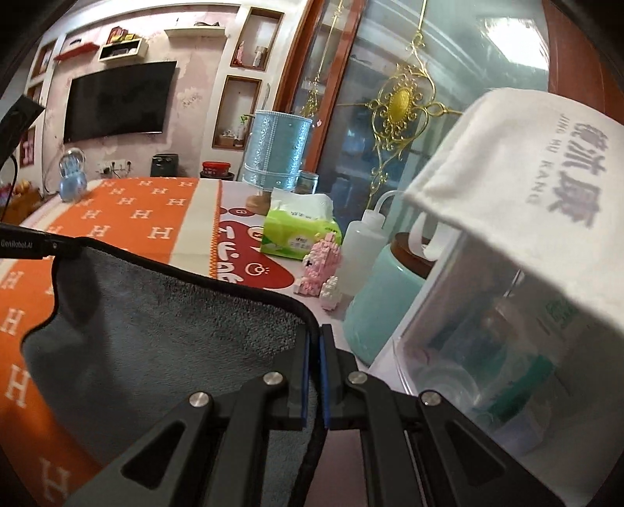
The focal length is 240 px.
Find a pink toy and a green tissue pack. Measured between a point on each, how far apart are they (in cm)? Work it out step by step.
Pink toy: pixel (321, 263), depth ≈ 30.1 cm
Green tissue pack: pixel (297, 220), depth ≈ 39.9 cm
Difference in the image plane ≈ 8.2 cm
Depth difference = 39.9 − 30.1 = 9.8 cm
Straight-line distance = √(difference in the image plane² + depth difference²) = √(8.2² + 9.8²) = 12.8 cm
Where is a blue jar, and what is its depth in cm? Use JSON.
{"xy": [378, 309], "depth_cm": 23.4}
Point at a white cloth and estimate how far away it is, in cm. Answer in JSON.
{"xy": [501, 183], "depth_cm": 5.8}
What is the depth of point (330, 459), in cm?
15.6
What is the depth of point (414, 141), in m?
0.35
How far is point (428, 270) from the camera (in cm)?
19.6
